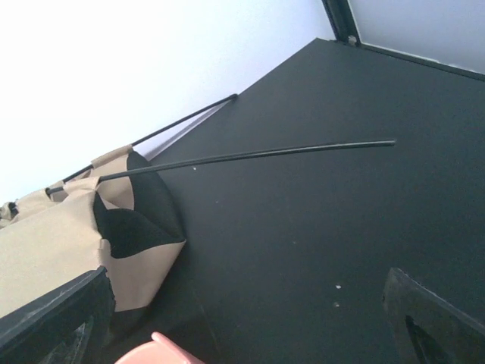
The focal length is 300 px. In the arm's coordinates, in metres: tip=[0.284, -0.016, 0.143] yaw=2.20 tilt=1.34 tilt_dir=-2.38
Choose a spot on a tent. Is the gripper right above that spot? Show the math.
Tent: at (114, 228)
Where the gripper would land: below the picture
Error right in the picture ≈ -0.187 m
Error up in the picture ≈ 0.144 m
Picture right, in the arm's axes = (cos(yaw), sin(yaw)) = (cos(2.20), sin(2.20)) = (-0.589, 0.808)
Picture up, in the arm's axes = (-sin(yaw), cos(yaw)) = (-0.808, -0.589)
Move = error right · picture right + error up · picture up = -0.187 · (-0.589, 0.808) + 0.144 · (-0.808, -0.589) = (-0.006, -0.236) m
Target = tip + move = (0.284, -0.016) + (-0.006, -0.236) = (0.278, -0.252) m
Length of the move = √((-0.006)² + (-0.236)²) = 0.236 m
Lined up (within 0.02 m)? 0.236 ≥ 0.02, so no
